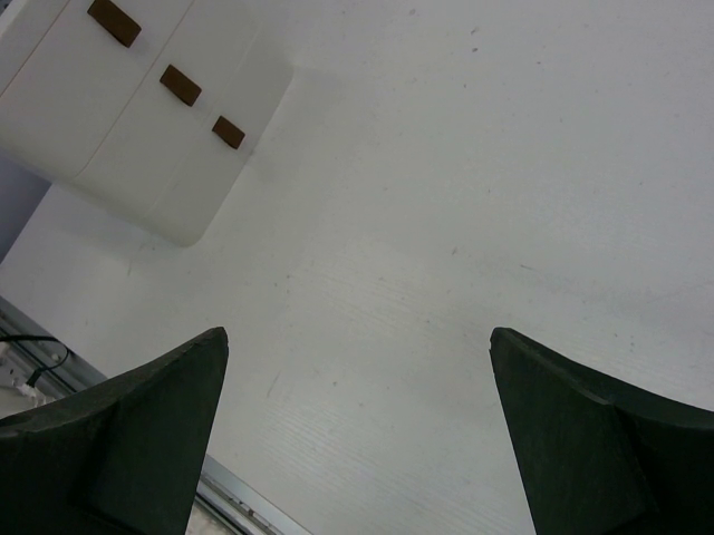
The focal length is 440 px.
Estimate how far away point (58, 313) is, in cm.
56.2
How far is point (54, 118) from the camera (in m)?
0.351
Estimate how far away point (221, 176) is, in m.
0.506
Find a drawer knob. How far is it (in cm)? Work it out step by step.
Location: (180, 84)
Endpoints: (164, 73), (196, 98)
Apparent size = sqrt((196 - 164)^2 + (98 - 73)^2) = 41 px
Real size ≈ 3.7 cm
Depth = focal length * real size / apparent size = 440 * 3.7 / 41 = 39.7 cm
